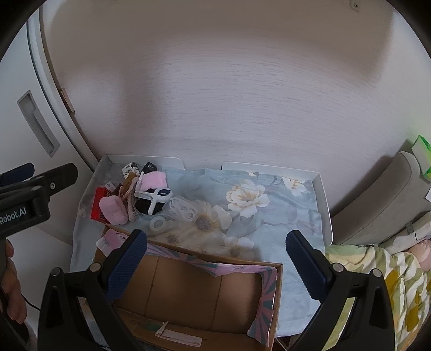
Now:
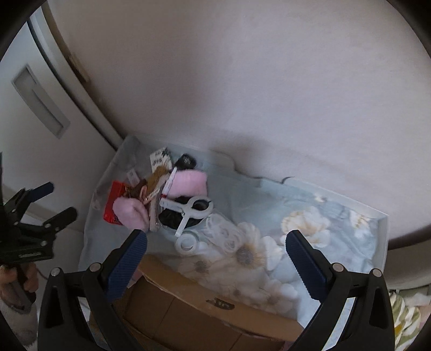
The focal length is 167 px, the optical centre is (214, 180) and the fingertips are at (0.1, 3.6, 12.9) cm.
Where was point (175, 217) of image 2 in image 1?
[146, 204]
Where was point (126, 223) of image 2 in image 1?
[109, 217]
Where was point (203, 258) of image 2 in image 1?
[172, 232]
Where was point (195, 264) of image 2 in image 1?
[167, 238]
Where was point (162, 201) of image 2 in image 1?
[136, 193]
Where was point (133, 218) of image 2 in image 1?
[115, 210]
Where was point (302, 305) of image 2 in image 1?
[263, 254]
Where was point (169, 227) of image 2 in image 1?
[143, 213]
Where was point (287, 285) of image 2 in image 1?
[243, 238]
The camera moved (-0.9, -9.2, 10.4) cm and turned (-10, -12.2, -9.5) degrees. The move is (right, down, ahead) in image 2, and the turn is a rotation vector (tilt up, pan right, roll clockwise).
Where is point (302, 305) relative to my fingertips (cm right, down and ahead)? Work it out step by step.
Same point in image 1: (263, 254)
Lens distortion: too large to triangulate
Depth ~ 20.5 cm
Right of the camera ~ 15.8 cm
Down from the camera ~ 22.3 cm
From the fingertips = (right, down, depth) - fingertips = (15.8, 22.3, 20.5) - (0.1, 3.6, 12.9) = (15.7, 18.7, 7.6) cm
If I closed now, would that point be between the fingertips? no
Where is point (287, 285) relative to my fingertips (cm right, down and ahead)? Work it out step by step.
Same point in image 1: (243, 238)
Lens distortion: too large to triangulate
Depth ~ 22.3 cm
Right of the camera ~ 12.5 cm
Down from the camera ~ 17.9 cm
From the fingertips = (right, down, depth) - fingertips = (12.5, 17.9, 22.3) - (0.1, 3.6, 12.9) = (12.4, 14.3, 9.4) cm
If I closed now, would that point be between the fingertips? no
